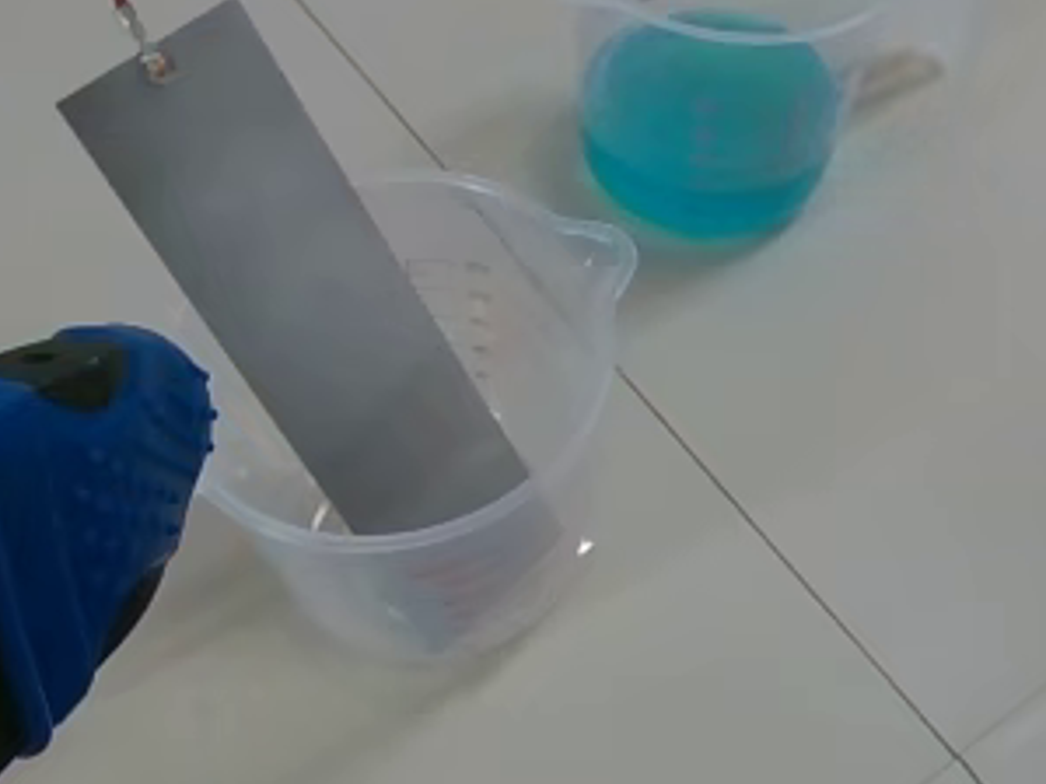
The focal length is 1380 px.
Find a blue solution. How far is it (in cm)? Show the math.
Position in the image: (708, 138)
Endpoints: (581, 119), (831, 151)
Apparent size = √((831 - 581)² + (151 - 119)²) = 252 px
Physical size ≈ 7.2 cm
Depth = focal length · physical size / apparent size = 1380 · 7.2 / 252 = 39.4 cm
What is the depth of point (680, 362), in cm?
38.0
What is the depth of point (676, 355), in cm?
38.1
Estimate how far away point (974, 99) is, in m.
0.445
